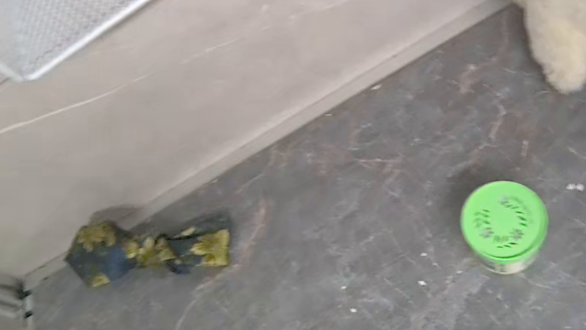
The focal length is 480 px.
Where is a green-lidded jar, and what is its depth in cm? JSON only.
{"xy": [502, 212], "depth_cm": 41.5}
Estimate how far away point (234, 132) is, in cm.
60.4
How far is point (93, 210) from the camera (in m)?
0.625
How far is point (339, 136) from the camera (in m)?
0.566
